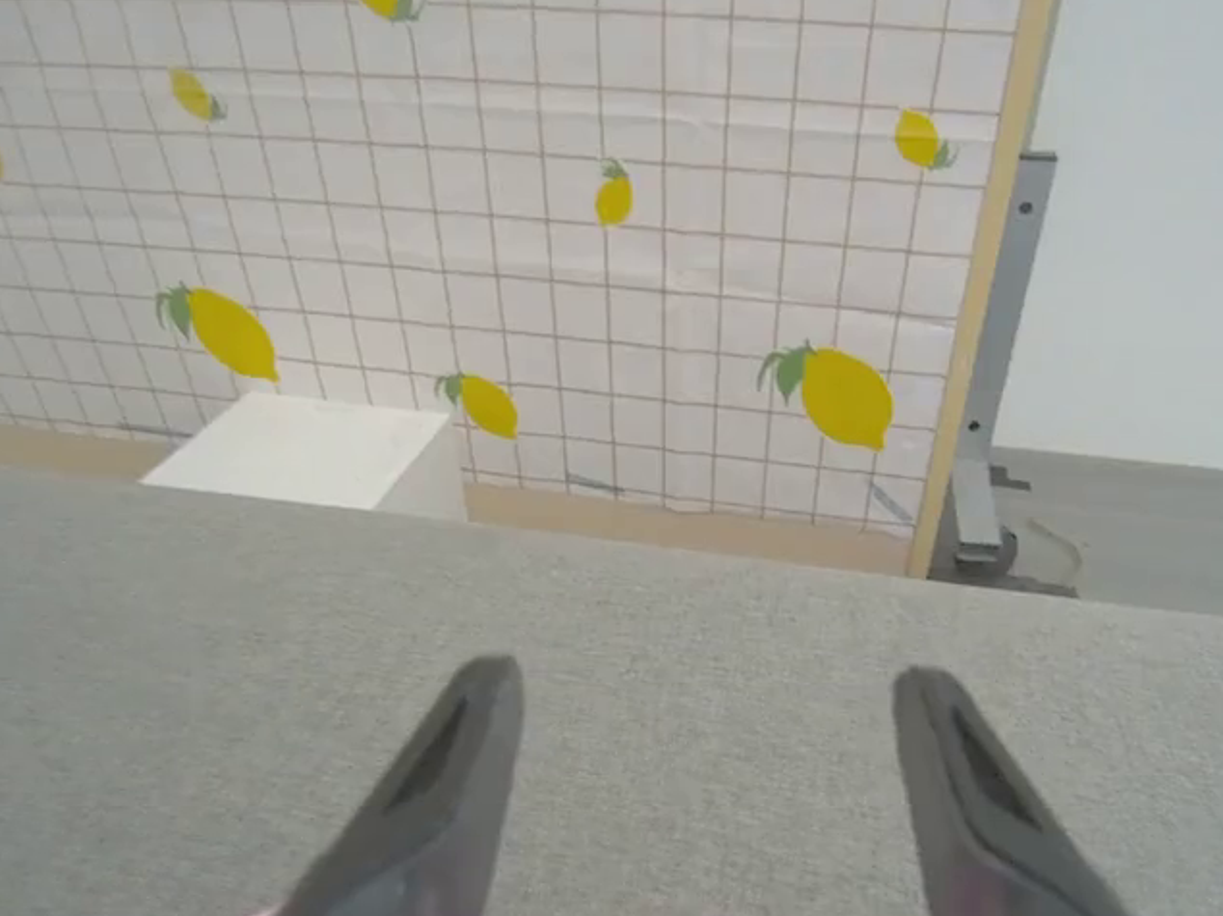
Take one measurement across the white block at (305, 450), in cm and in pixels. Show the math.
Real size ≈ 25.1 cm
Opposite edges: (193, 437), (459, 468)
Apparent size = √((459 − 193)² + (468 − 437)²) = 268 px
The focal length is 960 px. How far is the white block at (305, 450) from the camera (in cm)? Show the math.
Distance = focal length × real size / apparent size = 960 × 25.1 / 268 = 89.9 cm
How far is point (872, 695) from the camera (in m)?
0.311
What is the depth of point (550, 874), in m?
0.248
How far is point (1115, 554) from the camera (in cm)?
106.7
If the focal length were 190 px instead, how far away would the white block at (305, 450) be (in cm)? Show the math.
Distance = focal length × real size / apparent size = 190 × 25.1 / 268 = 17.8 cm
